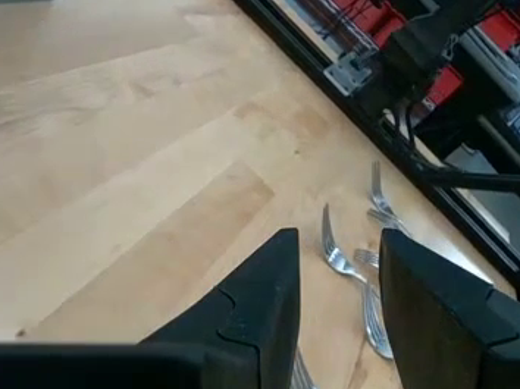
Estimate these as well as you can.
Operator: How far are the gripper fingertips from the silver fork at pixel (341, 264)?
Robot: Estimated at 349 mm.
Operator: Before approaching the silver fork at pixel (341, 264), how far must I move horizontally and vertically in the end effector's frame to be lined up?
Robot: Move the gripper 27 mm to the right and 181 mm down.
